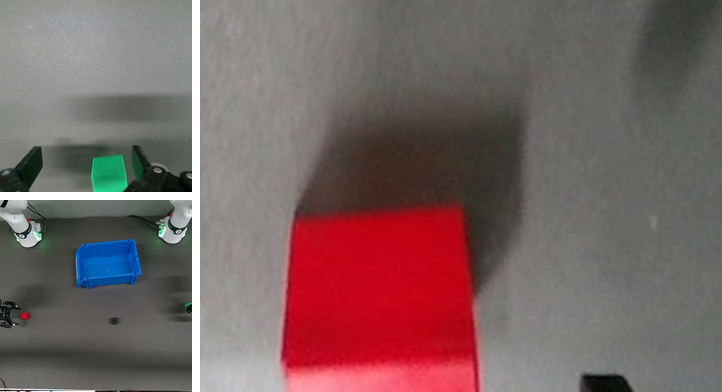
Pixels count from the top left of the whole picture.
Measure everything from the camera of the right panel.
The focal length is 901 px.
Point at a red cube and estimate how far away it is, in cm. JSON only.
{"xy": [386, 333], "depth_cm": 16.3}
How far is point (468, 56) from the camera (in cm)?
16.0
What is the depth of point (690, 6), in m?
0.15
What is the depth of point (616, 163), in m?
0.17
